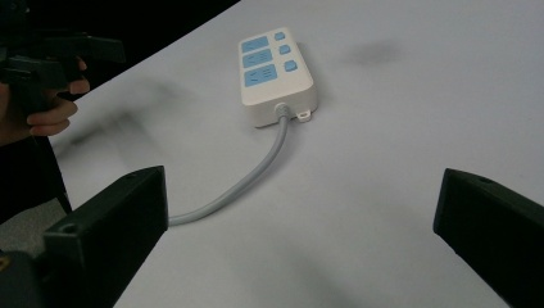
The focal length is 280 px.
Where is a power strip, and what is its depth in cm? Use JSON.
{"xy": [276, 80], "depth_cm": 27.0}
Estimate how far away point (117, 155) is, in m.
0.330
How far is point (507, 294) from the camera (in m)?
0.069
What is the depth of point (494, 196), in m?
0.070
